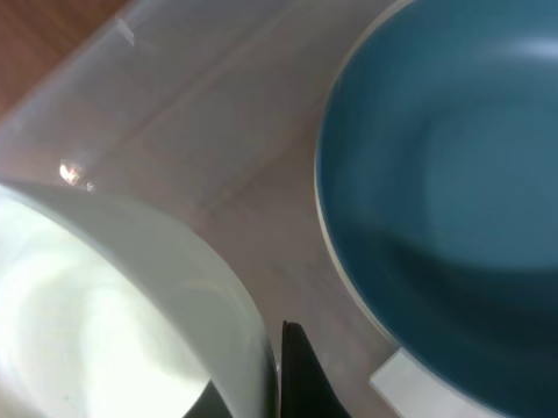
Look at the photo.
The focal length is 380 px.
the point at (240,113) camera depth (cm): 24.8
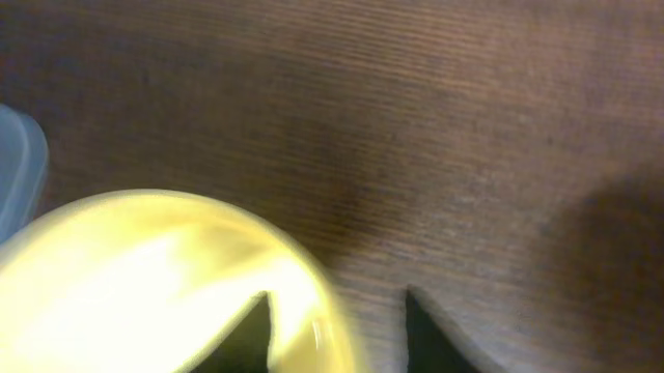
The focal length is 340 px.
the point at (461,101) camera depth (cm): 13.3
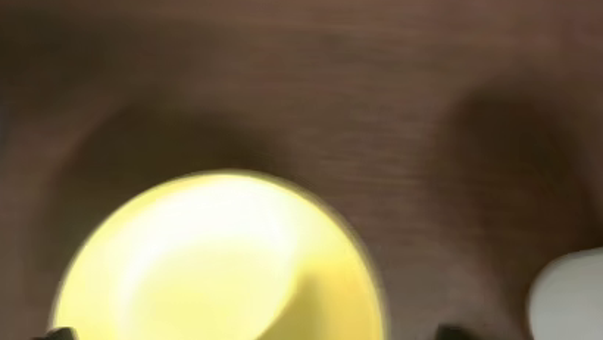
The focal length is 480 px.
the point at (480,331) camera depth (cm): 23.1
